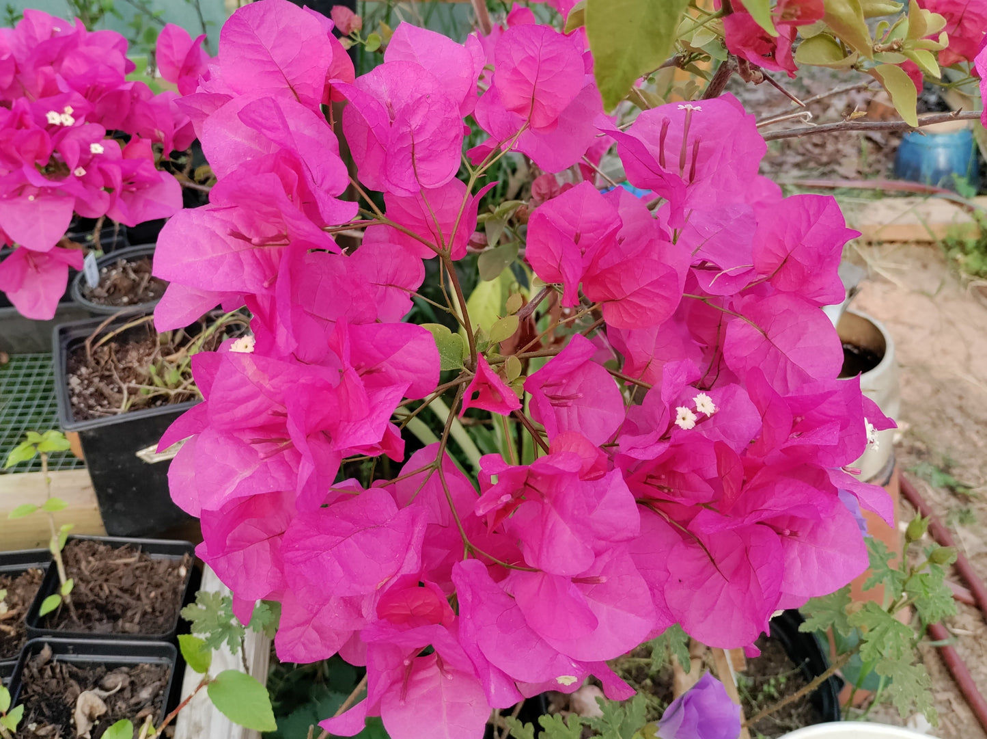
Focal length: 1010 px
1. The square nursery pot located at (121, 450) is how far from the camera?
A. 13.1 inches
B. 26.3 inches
B.
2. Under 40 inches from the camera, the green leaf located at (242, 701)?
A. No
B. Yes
B.
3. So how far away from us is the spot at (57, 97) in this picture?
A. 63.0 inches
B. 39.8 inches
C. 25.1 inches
C.
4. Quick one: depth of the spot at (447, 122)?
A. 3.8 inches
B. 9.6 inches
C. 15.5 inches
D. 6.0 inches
C.
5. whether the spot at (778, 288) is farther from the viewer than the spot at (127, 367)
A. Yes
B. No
B.
